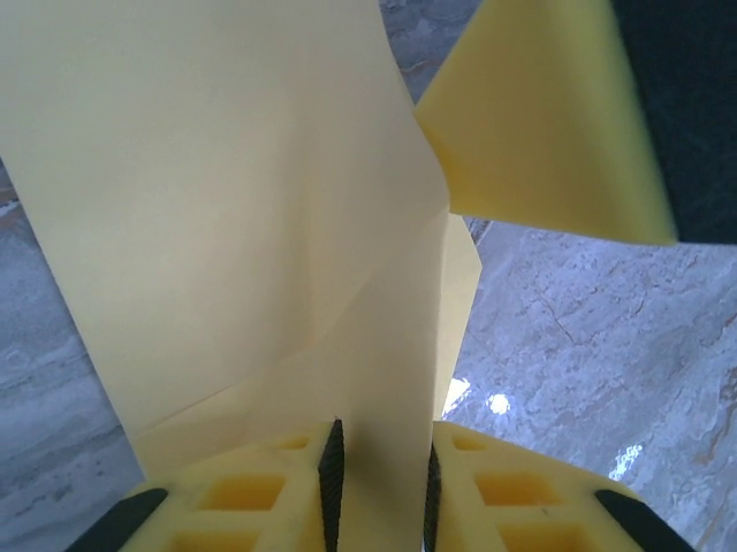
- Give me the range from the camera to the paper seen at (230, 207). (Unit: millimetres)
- 101 mm
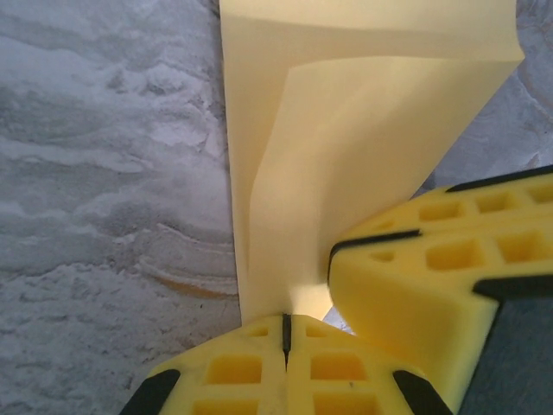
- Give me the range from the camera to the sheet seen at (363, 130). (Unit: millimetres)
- 82 mm
